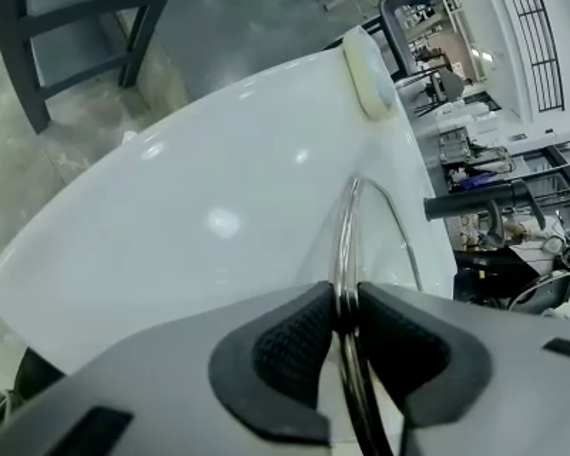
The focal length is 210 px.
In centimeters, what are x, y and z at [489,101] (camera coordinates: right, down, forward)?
(436.0, -260.3, 276.0)

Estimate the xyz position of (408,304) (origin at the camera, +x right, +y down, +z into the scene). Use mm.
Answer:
(46, 32, 76)

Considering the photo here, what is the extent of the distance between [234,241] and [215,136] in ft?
0.162

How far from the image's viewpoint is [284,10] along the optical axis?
2.486 feet

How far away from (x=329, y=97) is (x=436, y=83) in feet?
10.002

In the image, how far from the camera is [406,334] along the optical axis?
0.069 m

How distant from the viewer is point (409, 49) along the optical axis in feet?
2.565

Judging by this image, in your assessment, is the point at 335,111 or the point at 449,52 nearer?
the point at 335,111

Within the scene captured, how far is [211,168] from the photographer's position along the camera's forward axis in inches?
3.76

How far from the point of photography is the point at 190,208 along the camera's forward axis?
9.1 centimetres

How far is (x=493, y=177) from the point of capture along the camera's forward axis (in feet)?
8.715

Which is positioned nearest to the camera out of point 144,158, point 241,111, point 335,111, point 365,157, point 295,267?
point 144,158

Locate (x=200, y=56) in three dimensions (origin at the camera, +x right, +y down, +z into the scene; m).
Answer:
(-0.311, -0.534, 0.566)

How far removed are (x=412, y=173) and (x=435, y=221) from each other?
0.140 m

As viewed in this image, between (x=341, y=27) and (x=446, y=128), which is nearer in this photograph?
(x=341, y=27)

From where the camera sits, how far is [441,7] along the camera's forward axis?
61.2cm

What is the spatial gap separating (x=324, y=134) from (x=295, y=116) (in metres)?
0.030

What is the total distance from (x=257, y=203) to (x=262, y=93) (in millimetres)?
63

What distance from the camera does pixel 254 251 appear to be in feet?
0.365

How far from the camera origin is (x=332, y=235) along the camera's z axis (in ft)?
0.493

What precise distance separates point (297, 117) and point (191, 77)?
65.5cm

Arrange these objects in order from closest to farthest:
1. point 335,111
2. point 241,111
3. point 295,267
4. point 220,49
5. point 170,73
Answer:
point 241,111 < point 295,267 < point 335,111 < point 170,73 < point 220,49

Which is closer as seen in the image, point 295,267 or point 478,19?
point 295,267
